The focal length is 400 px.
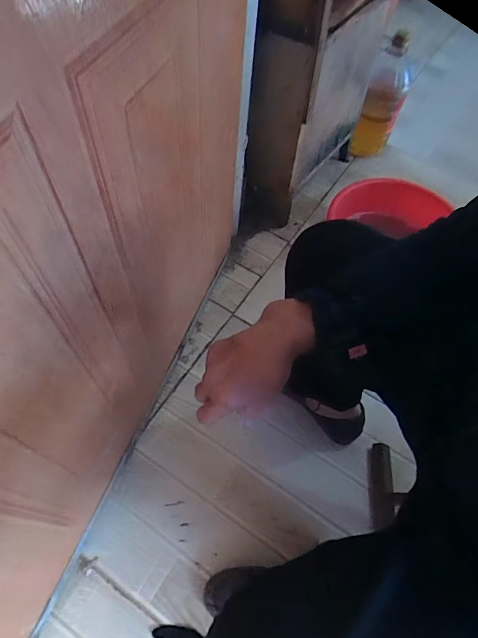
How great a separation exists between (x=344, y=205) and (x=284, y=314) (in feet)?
2.480

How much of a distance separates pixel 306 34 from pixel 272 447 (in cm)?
83.2

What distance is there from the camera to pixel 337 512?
2.664ft

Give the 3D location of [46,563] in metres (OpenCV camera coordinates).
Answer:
(-0.287, 0.364, 0.596)

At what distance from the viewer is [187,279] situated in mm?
875

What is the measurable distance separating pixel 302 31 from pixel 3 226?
0.724m

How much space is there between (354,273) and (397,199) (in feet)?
2.638

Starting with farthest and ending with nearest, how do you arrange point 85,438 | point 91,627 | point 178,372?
point 178,372 > point 91,627 > point 85,438

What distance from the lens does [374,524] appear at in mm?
785

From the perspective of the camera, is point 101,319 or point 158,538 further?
point 158,538

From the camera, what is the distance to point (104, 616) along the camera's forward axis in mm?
709

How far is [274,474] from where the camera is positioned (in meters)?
0.847

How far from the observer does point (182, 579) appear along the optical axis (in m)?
0.744

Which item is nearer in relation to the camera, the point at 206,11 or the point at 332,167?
the point at 206,11

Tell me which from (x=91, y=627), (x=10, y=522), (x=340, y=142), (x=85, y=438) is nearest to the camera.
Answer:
(x=10, y=522)

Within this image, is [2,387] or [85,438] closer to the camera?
[2,387]

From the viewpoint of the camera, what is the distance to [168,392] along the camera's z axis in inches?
36.29

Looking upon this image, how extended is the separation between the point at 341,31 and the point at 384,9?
0.236m

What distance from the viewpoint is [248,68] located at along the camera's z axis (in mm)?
731

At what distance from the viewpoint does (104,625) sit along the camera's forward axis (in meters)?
0.703

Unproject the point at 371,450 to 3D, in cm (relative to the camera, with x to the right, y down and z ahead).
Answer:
(28.8, 28.6, 87.3)

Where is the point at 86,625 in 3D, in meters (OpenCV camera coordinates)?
(-0.267, 0.537, 0.702)

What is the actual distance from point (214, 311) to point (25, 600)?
0.684 metres
